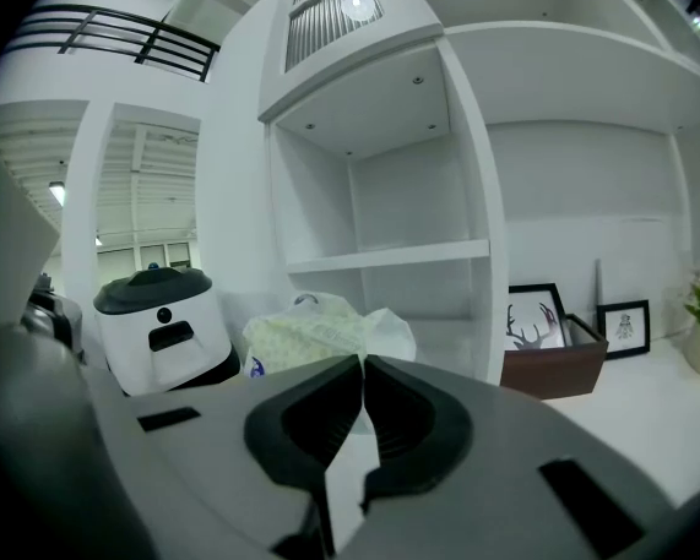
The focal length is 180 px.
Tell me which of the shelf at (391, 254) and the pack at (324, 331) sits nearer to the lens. pack
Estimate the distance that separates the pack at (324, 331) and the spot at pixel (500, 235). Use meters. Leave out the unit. 0.164
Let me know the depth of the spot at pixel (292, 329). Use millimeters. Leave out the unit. 135
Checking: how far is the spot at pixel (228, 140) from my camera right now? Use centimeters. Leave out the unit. 77.2
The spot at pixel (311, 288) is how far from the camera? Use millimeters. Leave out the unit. 310
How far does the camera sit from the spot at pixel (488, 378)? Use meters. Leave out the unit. 0.155
